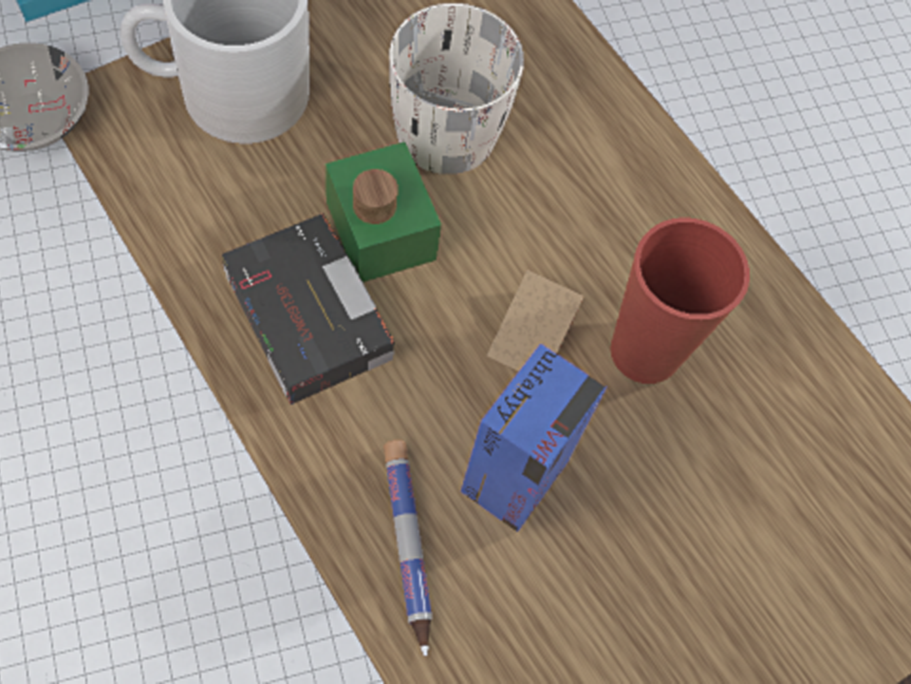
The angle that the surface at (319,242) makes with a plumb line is 90°.
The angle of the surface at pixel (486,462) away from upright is 0°.
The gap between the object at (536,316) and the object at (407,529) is 8.3 centimetres.
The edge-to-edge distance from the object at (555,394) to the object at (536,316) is 3.5 centimetres.
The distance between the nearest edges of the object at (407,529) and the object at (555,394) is 3.0 centimetres.
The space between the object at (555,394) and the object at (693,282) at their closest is 6.2 centimetres.
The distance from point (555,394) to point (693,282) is 15.4 centimetres.
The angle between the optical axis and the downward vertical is 26°.
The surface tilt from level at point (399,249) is 90°.
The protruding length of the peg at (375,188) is 2.0 centimetres.
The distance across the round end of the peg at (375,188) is 2.8 centimetres.
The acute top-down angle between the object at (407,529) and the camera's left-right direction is 81°.
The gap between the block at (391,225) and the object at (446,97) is 1.0 centimetres.
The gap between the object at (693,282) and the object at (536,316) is 2.5 centimetres.
